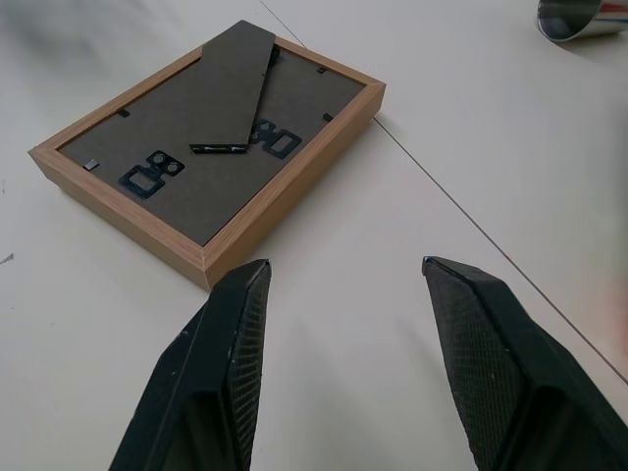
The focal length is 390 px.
Of pixel (x=205, y=142) and pixel (x=95, y=30), the one farther from the camera is pixel (x=95, y=30).
Of pixel (x=276, y=161) and pixel (x=233, y=230), the one farther from the camera is pixel (x=276, y=161).
The direct distance between pixel (x=205, y=142) and pixel (x=287, y=247) works out to 7.2cm.
